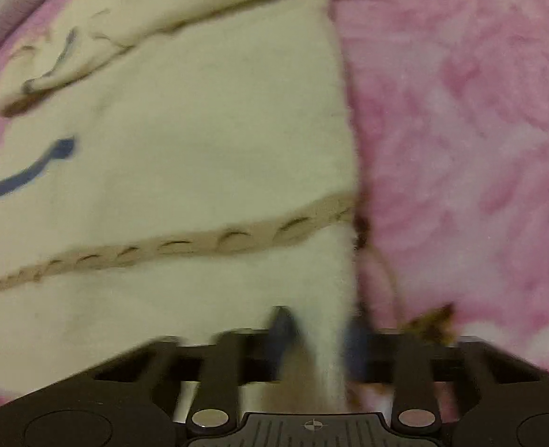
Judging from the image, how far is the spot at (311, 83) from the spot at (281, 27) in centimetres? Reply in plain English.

approx 6.9cm

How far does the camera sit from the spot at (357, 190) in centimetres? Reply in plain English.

Looks like 16.5cm.

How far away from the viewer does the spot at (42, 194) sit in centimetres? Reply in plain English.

Approximately 25.3cm.

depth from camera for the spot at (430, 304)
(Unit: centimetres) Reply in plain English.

Estimated at 14.2cm.

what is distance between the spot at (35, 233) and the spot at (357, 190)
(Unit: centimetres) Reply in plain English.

I'd say 23.4cm.

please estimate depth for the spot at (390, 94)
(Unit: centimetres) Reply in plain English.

Looks like 18.1cm.

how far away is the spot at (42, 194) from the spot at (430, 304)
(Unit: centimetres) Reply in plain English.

29.5cm or so.

